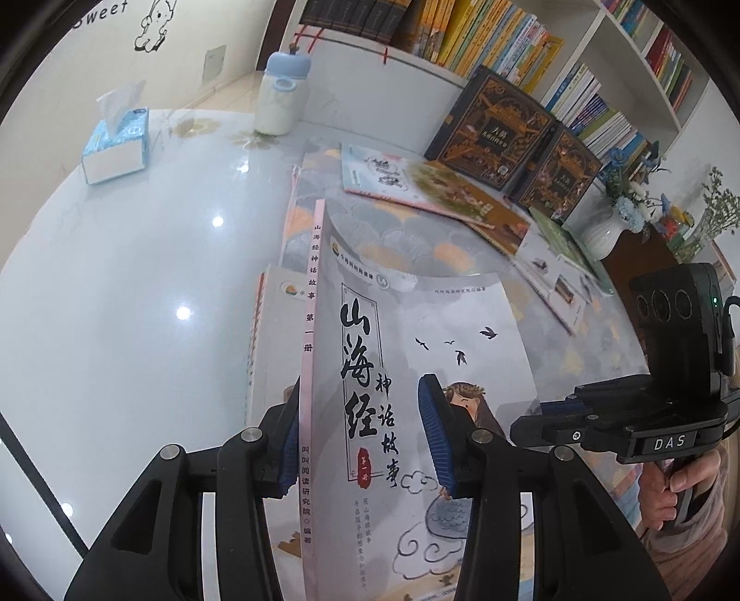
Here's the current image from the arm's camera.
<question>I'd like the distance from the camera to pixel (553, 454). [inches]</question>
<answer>The depth is 2.5 in.</answer>
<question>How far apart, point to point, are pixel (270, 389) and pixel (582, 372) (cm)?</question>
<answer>Best guess: 39.7 cm.</answer>
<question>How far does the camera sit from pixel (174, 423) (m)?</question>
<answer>Looks like 0.140 m.</answer>
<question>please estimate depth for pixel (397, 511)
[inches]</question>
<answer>It's about 4.5 in away.</answer>
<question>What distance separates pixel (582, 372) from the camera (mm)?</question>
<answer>Depth: 309 mm.</answer>
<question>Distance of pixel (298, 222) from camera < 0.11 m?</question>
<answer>no</answer>
